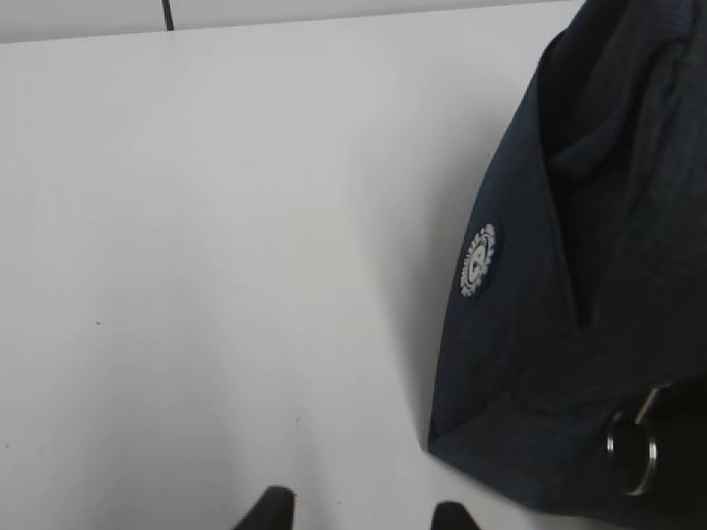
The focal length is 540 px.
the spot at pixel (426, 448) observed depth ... 258 mm.
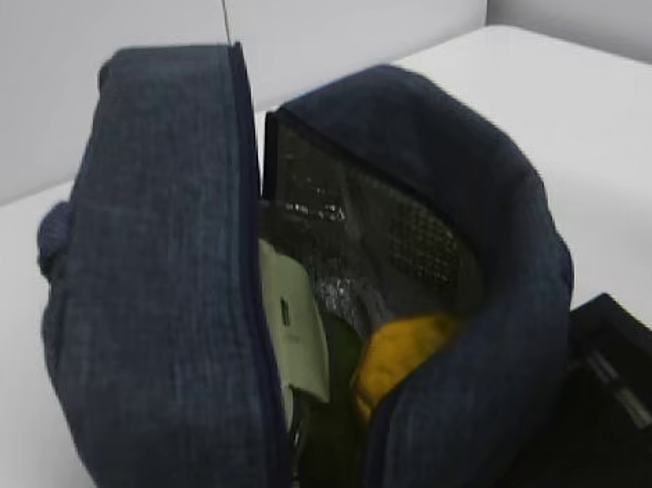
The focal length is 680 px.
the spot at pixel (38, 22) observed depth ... 461 mm.
